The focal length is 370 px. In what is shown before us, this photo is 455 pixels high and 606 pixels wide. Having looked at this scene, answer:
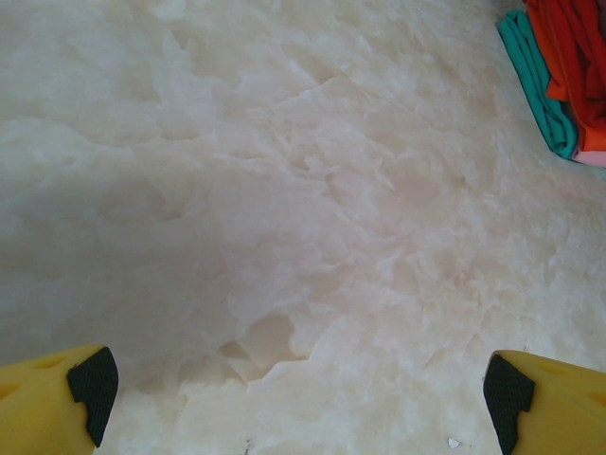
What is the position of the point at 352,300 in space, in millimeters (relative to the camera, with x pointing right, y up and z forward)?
(32, -40, 213)

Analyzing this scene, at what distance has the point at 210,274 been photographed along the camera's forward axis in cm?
17.9

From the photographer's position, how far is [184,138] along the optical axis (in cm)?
19.8

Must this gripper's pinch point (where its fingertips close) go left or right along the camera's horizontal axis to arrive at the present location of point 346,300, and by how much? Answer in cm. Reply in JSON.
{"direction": "right", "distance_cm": 2.7}

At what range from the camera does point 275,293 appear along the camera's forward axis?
0.19 m

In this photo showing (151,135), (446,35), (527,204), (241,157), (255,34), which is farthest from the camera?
(446,35)

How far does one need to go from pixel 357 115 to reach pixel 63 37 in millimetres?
183

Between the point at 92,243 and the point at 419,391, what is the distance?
18.8 cm

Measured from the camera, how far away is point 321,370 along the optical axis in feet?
0.62

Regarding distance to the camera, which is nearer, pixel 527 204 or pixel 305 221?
pixel 305 221

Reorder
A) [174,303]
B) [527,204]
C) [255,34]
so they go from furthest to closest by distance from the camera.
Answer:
[527,204] → [255,34] → [174,303]

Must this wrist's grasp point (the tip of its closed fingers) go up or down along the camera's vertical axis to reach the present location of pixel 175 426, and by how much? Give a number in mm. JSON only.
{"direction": "down", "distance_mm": 45}

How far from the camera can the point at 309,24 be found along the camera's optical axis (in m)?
0.28

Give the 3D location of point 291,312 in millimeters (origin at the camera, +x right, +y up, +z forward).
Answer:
(-3, -42, 192)

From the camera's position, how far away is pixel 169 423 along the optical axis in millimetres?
149

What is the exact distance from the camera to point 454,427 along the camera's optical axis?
215mm

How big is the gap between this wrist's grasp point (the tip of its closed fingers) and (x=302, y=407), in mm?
97

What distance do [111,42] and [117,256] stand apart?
11.9cm

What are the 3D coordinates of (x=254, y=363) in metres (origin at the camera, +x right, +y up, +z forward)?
(-0.020, -0.062, 0.174)

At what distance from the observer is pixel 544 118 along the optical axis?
1.340 feet

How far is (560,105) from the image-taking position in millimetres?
396

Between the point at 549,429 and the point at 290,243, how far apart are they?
148 millimetres

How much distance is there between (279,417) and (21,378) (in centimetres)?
12.2

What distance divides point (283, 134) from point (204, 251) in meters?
0.09

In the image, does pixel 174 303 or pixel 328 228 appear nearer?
pixel 174 303

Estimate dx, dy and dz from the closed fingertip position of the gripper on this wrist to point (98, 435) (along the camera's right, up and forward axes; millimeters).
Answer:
(-48, -15, -5)

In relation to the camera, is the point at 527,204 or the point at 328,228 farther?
the point at 527,204
